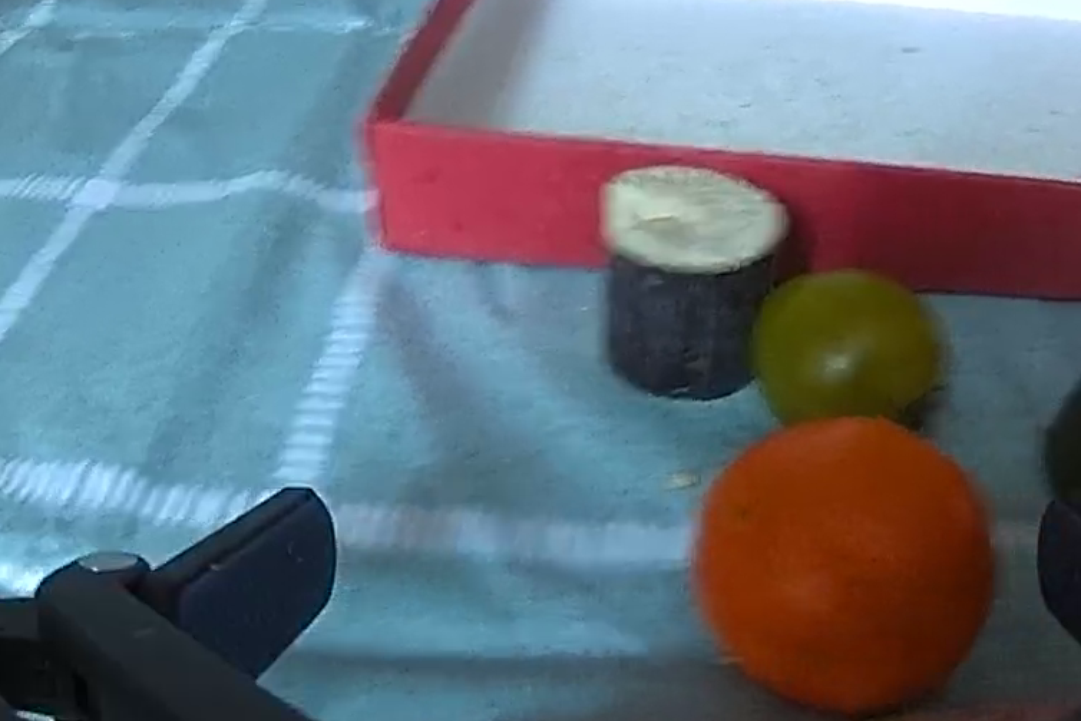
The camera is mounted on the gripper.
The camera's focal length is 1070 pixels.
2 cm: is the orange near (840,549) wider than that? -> yes
